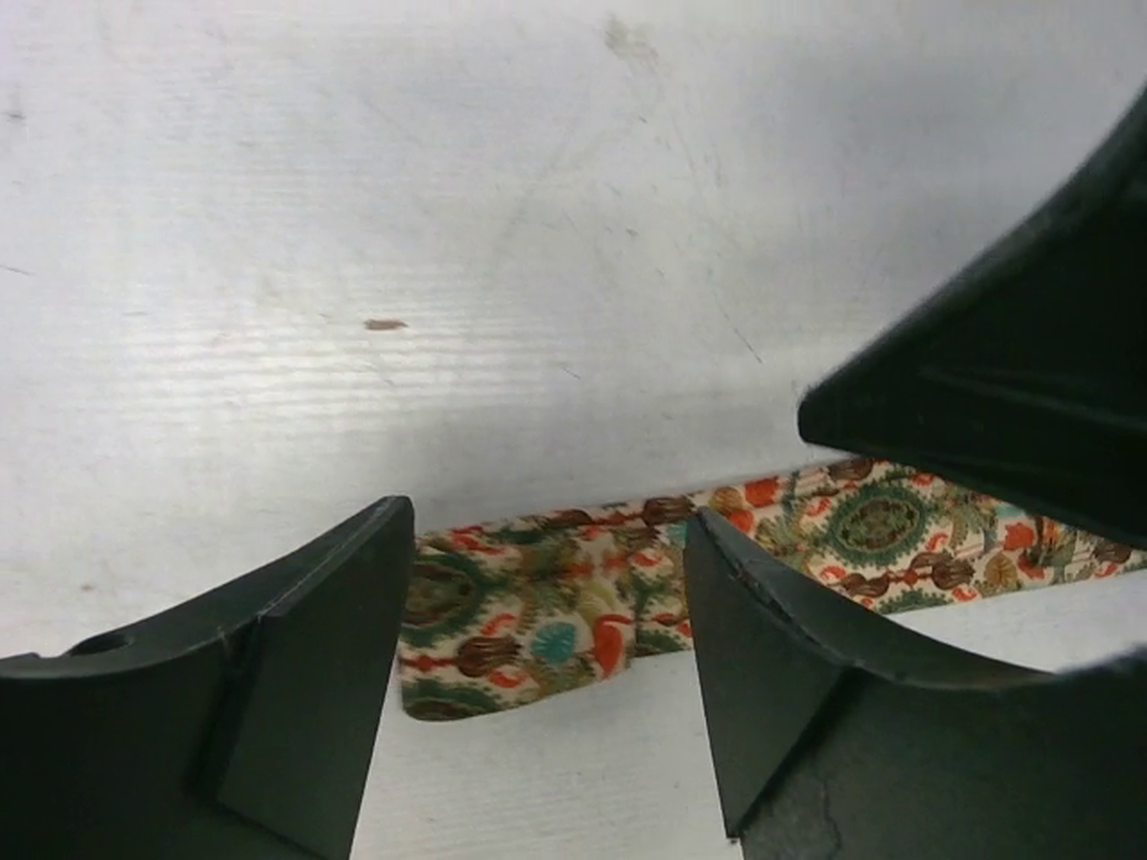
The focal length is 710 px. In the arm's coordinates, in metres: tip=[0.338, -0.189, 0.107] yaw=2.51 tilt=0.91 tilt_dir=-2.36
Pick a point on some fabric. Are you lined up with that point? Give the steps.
Fabric: at (527, 608)
Spot straight below the gripper: (504, 490)
Error right in the picture ≈ 0.004 m
Error up in the picture ≈ -0.033 m
Picture right, in the arm's axes = (cos(yaw), sin(yaw)) = (cos(2.51), sin(2.51)) = (-0.807, 0.590)
Picture up, in the arm's axes = (-sin(yaw), cos(yaw)) = (-0.590, -0.807)
Move = error right * picture right + error up * picture up = 0.004 * (-0.807, 0.590) + (-0.033) * (-0.590, -0.807) = (0.016, 0.029) m
New position = tip + move = (0.338, -0.189) + (0.016, 0.029) = (0.354, -0.160) m
Length of the move = sqrt(0.016^2 + 0.029^2) = 0.033 m
Lined up (within 0.02 m)? 0.033 >= 0.02, so no
